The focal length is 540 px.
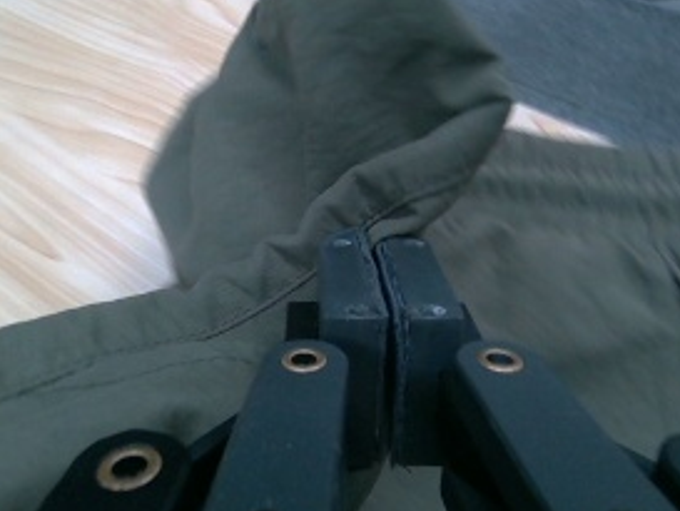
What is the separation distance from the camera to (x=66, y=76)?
0.299 meters

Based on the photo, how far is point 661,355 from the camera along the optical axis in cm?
19.9

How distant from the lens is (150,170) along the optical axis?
9.80 inches

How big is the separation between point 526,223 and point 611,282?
4.1 cm

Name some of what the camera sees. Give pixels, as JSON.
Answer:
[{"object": "fabric", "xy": [347, 93]}]

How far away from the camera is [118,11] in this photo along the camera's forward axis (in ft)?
1.066

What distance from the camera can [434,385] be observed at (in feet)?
0.264

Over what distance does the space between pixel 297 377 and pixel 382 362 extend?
0.058 ft

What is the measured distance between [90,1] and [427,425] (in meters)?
0.357

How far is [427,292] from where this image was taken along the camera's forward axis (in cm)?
8.5

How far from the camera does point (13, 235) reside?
0.812 feet

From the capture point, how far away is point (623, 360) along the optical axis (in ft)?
0.653

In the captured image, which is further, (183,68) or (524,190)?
(183,68)

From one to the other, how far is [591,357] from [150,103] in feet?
0.787

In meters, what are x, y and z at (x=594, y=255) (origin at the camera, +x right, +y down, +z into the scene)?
(0.103, 0.000, 0.221)

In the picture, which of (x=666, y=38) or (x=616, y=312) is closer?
(x=616, y=312)

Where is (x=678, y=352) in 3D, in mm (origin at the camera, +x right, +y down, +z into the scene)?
(123, 35, 199)

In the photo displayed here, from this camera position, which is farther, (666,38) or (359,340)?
(666,38)
